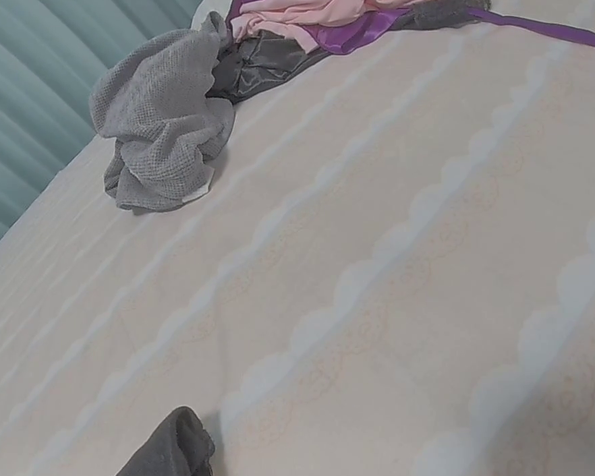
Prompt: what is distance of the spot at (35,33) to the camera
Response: 104.7 centimetres

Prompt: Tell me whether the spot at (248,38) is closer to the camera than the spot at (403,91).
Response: No

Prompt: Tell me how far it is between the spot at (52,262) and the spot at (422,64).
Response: 48.0 centimetres

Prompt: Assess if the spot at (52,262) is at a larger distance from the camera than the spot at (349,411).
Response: Yes

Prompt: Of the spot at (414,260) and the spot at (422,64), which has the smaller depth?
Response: The spot at (414,260)

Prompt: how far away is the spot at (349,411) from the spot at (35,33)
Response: 158.9 centimetres

